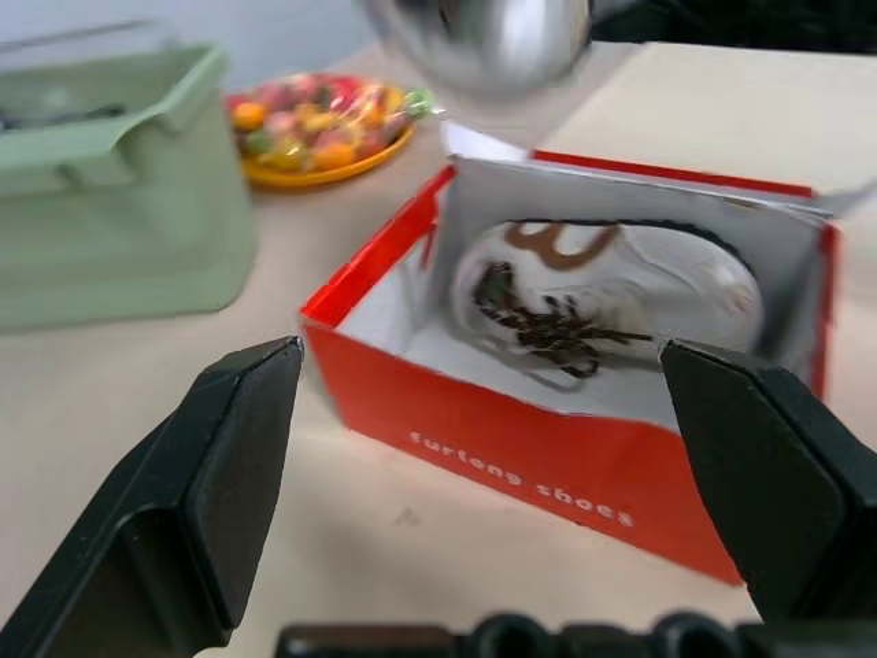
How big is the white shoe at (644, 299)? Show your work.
Real size ≈ 15.1 cm
Endpoints: (451, 299), (761, 299)
Size in the image = 761 − 451 = 310 px
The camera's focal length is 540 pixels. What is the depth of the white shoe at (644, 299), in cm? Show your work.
Depth = focal length × real size / size in the image = 540 × 15.1 / 310 = 26.3 cm
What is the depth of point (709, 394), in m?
0.086
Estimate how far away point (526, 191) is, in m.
0.304
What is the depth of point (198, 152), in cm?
31.3
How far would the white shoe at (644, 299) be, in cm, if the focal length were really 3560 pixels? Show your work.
Depth = focal length × real size / size in the image = 3560 × 15.1 / 310 = 173.4 cm
